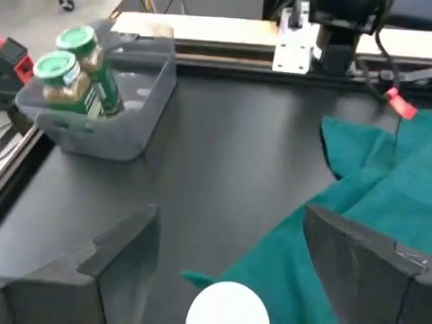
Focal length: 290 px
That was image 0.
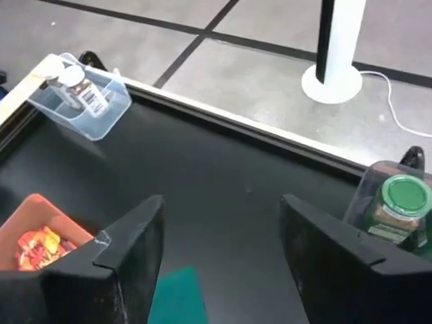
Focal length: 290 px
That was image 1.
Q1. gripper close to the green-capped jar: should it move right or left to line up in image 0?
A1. Left

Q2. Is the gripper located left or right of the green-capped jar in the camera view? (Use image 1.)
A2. Left

